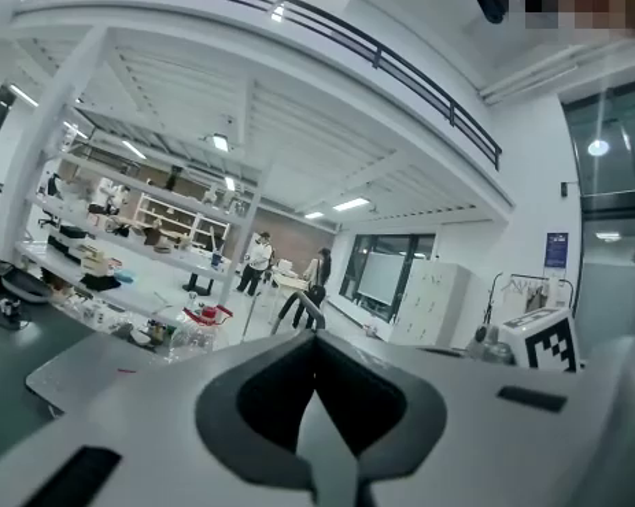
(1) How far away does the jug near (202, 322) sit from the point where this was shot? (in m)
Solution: About 0.758 meters
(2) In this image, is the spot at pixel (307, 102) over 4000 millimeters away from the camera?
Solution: No
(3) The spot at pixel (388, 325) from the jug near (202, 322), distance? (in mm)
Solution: About 4390 millimeters
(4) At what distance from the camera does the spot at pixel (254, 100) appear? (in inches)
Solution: About 81.4 inches
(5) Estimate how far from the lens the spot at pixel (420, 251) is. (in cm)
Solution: About 444.2 centimeters
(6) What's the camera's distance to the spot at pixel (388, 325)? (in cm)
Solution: About 442.2 centimeters
